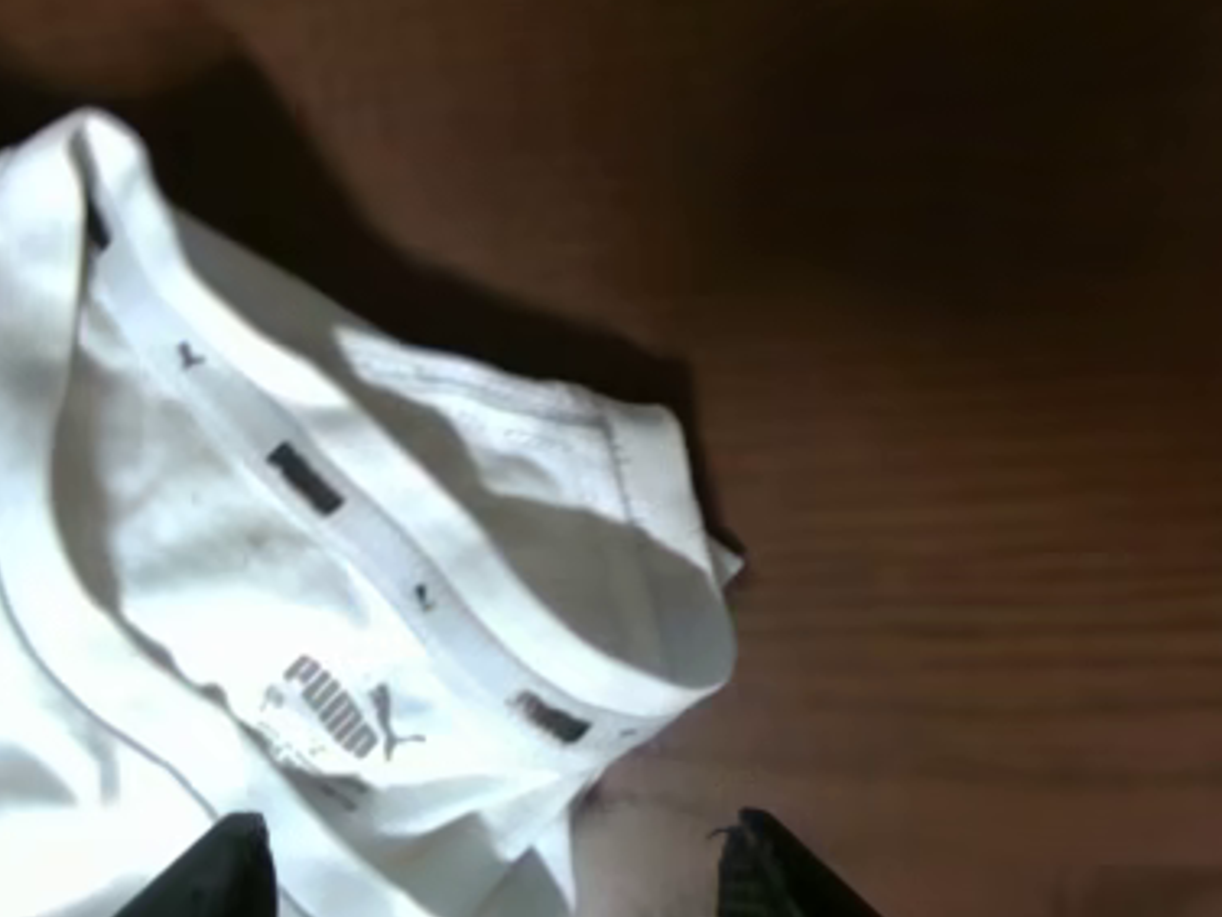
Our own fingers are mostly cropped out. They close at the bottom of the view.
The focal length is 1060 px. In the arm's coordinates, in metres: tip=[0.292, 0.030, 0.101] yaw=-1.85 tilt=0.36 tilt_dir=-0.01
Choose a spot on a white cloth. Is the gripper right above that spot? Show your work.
White cloth: at (277, 567)
Going straight down, the gripper lands at: (542, 683)
Offset right in the image ~ -0.044 m
Offset up in the image ~ 0.019 m
Image right, in the arm's axes = (cos(yaw), sin(yaw)) = (cos(-1.85), sin(-1.85)) = (-0.276, -0.961)
Image up, in the arm's axes = (-sin(yaw), cos(yaw)) = (0.961, -0.276)
Move = offset right * image right + offset up * image up = -0.044 * (-0.276, -0.961) + 0.019 * (0.961, -0.276) = (0.030, 0.037) m
New position = tip + move = (0.292, 0.030) + (0.030, 0.037) = (0.322, 0.067) m
Distance to move = sqrt(0.030**2 + 0.037**2) = 0.048 m
Lined up (within 0.02 m)? 0.048 >= 0.02, so no
